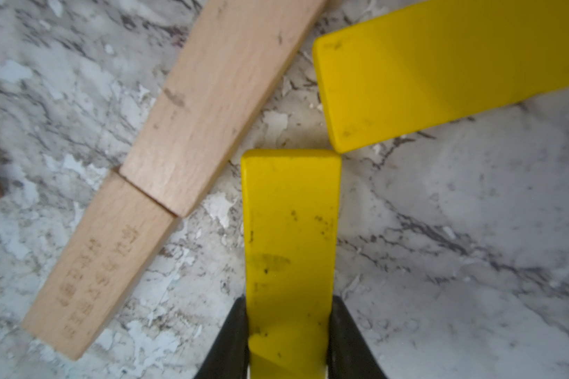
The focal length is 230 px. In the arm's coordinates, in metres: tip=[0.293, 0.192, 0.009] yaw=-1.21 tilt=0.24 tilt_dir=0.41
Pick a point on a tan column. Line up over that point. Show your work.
Tan column: at (225, 91)
Going straight down, the gripper lands at: (283, 312)
Error right in the picture ~ -0.017 m
Error up in the picture ~ 0.079 m
Picture right, in the arm's axes = (cos(yaw), sin(yaw)) = (cos(-1.21), sin(-1.21)) = (0.353, -0.936)
Picture up, in the arm's axes = (-sin(yaw), cos(yaw)) = (0.936, 0.353)
Move = error right * picture right + error up * picture up = -0.017 * (0.353, -0.936) + 0.079 * (0.936, 0.353) = (0.068, 0.044) m
Target = tip + move = (0.293, 0.192) + (0.068, 0.044) = (0.361, 0.236) m
Distance to move = sqrt(0.068**2 + 0.044**2) = 0.081 m
Already lined up (within 0.02 m)? 0.081 >= 0.02, so no
